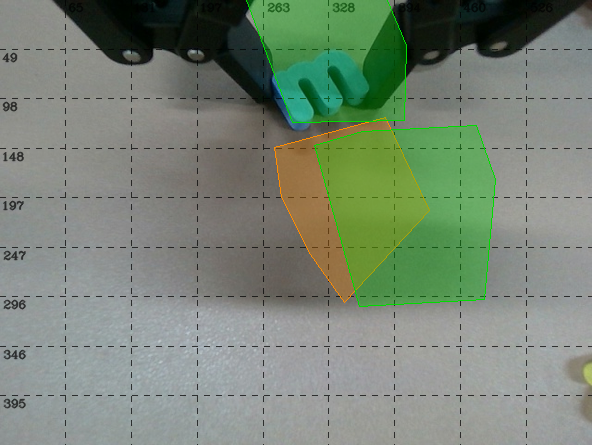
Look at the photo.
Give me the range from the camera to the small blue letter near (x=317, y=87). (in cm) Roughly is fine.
14 cm
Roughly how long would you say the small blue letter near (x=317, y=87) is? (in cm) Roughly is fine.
4 cm
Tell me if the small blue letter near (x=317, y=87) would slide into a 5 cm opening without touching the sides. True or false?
True
